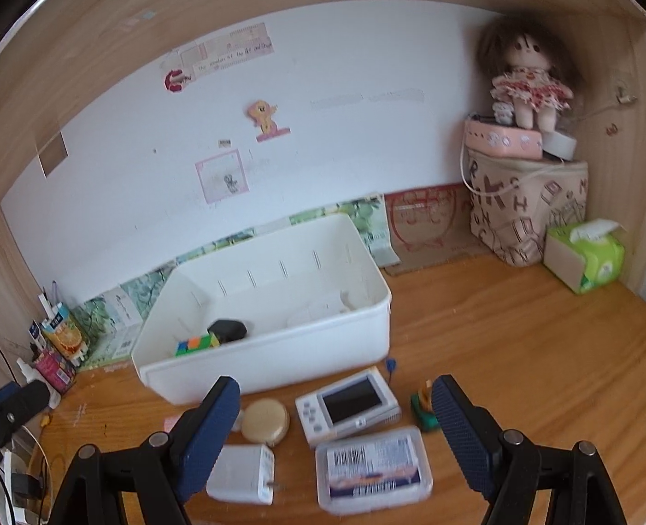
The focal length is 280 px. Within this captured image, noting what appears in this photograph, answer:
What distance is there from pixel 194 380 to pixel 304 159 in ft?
1.110

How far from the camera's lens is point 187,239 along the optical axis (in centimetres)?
45.1

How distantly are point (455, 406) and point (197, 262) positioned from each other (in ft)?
1.533

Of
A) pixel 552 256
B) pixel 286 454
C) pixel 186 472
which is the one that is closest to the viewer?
pixel 186 472

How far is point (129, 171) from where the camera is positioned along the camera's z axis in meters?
0.377

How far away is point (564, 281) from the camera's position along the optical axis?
313mm

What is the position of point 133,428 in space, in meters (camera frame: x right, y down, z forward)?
(-0.272, 0.217, 0.282)

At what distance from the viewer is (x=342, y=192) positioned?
1.466 feet

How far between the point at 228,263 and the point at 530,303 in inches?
18.65

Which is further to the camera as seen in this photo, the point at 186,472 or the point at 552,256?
the point at 552,256

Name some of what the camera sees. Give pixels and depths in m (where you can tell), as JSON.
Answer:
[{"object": "bag", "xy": [526, 208], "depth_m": 0.324}, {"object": "white charger", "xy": [240, 480], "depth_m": 0.183}, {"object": "doll", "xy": [528, 85]}, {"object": "card case", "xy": [374, 473], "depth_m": 0.167}, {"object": "white bin", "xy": [286, 364], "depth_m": 0.277}, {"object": "worktop", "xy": [517, 346], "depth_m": 0.260}]

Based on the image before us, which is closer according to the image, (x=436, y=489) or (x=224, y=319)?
(x=436, y=489)

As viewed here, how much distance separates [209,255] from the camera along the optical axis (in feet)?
1.512

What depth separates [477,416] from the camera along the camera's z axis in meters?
0.071

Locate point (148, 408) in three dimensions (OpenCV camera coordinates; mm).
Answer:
(-255, 196, 311)

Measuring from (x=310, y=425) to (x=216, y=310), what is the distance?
303 mm

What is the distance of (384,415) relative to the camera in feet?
0.714

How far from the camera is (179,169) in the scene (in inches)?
15.53
